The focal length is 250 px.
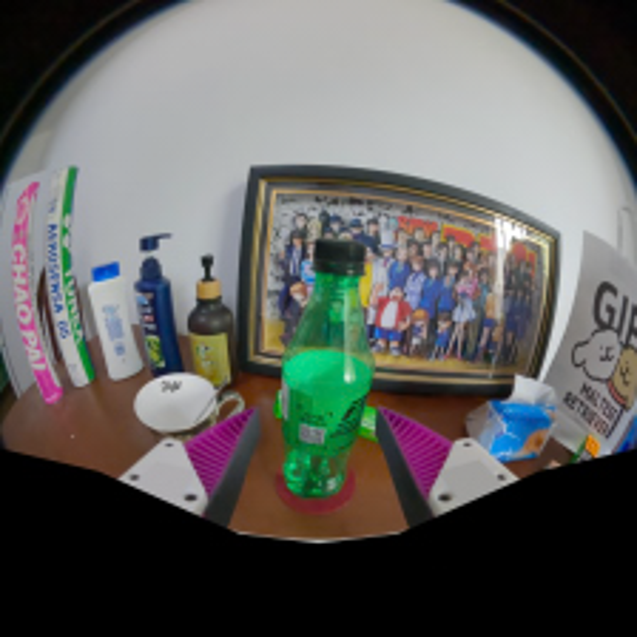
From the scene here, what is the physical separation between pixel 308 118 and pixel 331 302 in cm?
42.3

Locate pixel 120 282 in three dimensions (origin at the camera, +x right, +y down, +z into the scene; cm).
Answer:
(-32.8, -5.7, 30.9)

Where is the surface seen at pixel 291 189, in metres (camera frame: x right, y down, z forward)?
(-0.044, -0.205, 0.359)

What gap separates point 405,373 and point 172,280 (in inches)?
20.45

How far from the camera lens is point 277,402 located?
341 mm

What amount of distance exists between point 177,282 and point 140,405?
14.33 inches

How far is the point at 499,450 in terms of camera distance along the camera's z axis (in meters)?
0.228

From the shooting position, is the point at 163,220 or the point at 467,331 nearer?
the point at 467,331

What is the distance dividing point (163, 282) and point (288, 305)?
0.671 ft

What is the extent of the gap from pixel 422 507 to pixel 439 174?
48.7cm

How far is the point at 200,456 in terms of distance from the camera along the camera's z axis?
0.090m

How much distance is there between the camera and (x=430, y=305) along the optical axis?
1.223 ft

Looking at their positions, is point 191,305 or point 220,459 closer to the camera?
point 220,459

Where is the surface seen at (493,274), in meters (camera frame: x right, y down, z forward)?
(0.306, -0.076, 0.352)

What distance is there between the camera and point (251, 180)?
1.128 feet

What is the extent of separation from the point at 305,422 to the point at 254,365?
27.5 cm

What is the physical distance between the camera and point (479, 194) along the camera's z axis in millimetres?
306

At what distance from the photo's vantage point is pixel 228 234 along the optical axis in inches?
17.56

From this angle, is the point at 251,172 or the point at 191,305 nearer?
the point at 251,172

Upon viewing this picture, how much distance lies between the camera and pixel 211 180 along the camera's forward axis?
412 millimetres

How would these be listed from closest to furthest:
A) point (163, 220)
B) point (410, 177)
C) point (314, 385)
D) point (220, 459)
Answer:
point (220, 459) < point (314, 385) < point (410, 177) < point (163, 220)

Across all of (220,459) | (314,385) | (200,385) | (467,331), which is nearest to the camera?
(220,459)

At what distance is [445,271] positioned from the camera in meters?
0.362
